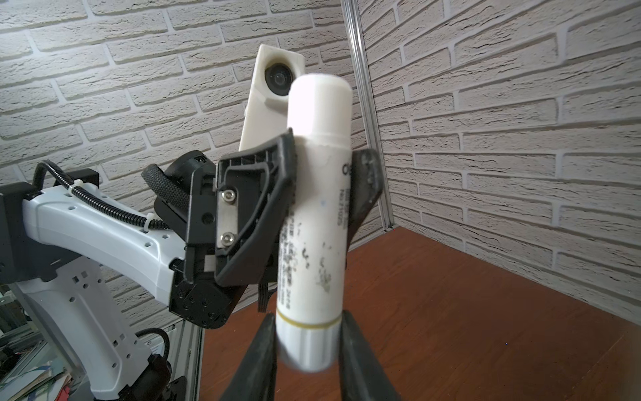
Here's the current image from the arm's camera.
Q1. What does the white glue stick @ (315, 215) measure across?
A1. 21 mm or so.

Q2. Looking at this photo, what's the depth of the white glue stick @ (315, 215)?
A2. Depth: 72 mm.

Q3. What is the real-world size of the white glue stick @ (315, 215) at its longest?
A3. Probably 91 mm.

